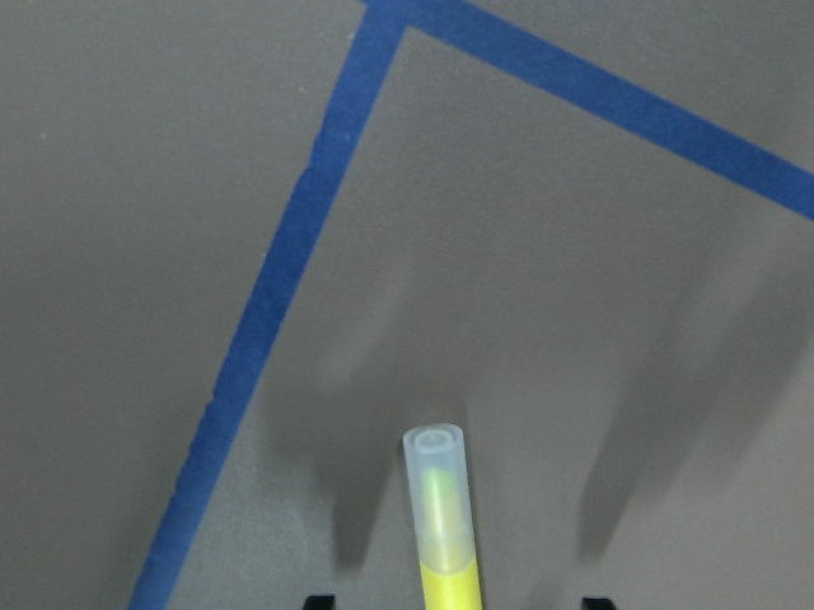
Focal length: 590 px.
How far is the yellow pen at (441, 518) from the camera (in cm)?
15.8
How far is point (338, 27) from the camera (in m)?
0.14
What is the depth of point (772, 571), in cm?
17.4
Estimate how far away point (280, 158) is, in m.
0.14
